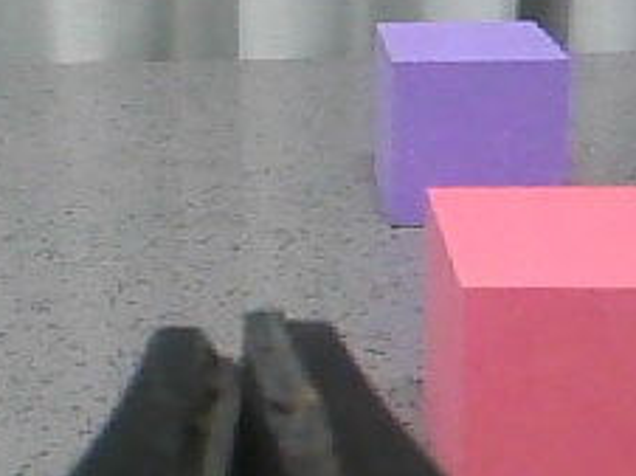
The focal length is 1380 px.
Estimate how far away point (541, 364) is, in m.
0.288
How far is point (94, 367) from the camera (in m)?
0.384
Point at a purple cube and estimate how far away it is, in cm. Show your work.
Pixel: (474, 94)
Edge pixels: (378, 122), (567, 122)
Span in pixels = 567 - 378 = 189 px
Real span ≈ 6.4 cm
Depth = focal length * real span / span in pixels = 1380 * 6.4 / 189 = 46.7 cm
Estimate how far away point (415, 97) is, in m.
0.471
